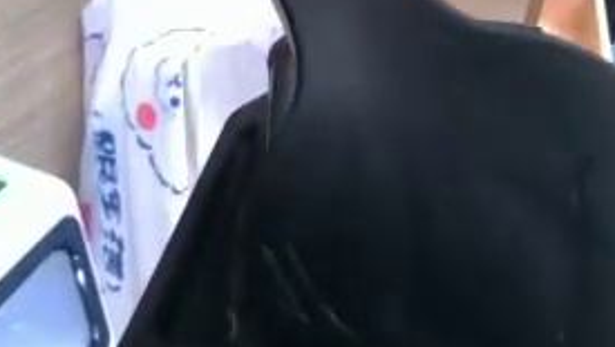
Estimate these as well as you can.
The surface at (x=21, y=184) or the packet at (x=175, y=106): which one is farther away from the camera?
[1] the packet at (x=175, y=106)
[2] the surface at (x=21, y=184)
1
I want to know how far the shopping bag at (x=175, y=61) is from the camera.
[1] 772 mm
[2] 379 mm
2
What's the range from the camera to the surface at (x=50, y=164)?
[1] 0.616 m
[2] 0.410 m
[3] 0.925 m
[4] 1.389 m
2
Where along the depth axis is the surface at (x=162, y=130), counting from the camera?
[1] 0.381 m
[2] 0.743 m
1
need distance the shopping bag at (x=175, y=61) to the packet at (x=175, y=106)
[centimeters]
2.4 cm
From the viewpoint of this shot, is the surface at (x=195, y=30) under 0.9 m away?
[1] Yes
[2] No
1
